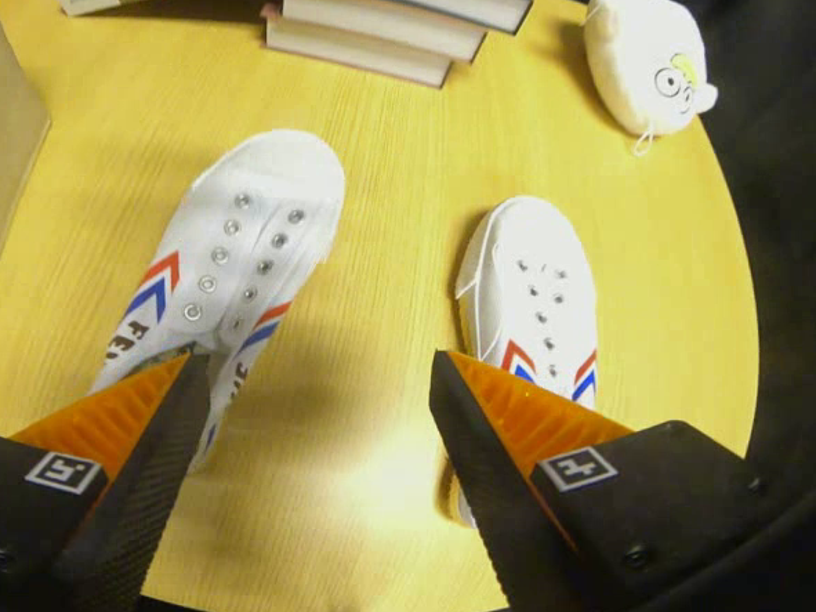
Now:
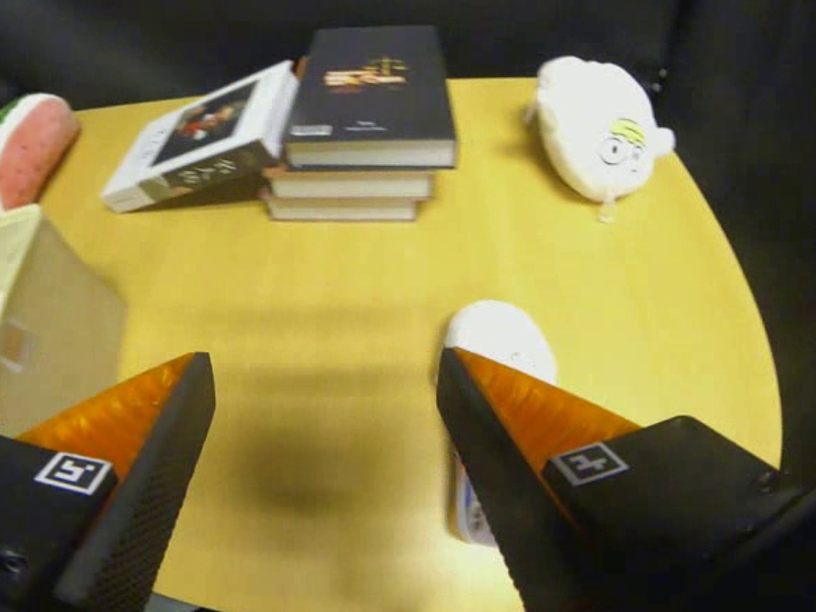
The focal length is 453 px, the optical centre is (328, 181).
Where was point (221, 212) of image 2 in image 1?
[202, 29]
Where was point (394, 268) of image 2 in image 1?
[407, 135]
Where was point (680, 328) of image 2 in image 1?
[698, 286]
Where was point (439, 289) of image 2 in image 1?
[462, 175]
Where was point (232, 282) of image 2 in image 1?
[195, 113]
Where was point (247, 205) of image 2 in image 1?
[238, 27]
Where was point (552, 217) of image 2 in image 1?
[587, 134]
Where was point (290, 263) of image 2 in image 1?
[276, 102]
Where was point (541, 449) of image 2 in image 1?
on the gripper
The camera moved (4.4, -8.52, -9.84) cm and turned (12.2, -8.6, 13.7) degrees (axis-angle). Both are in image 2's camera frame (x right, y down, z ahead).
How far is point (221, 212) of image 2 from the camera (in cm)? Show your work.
Same point in image 1: (202, 29)
Lens distortion: too large to triangulate
Depth ~ 52.4 cm
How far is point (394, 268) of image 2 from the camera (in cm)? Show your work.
Same point in image 1: (407, 135)
Lens distortion: too large to triangulate
Depth ~ 42.8 cm
